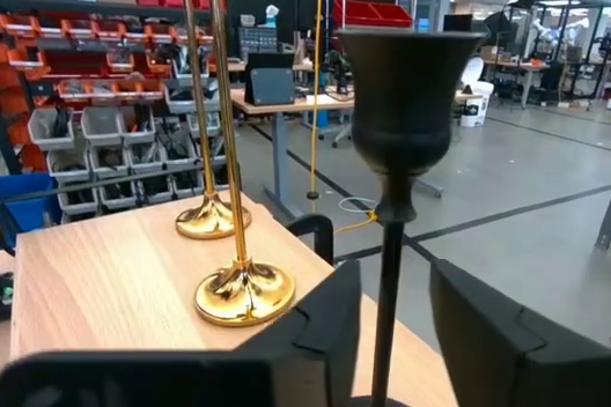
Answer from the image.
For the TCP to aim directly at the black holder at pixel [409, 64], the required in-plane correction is 0.0 cm right and 5.7 cm up.
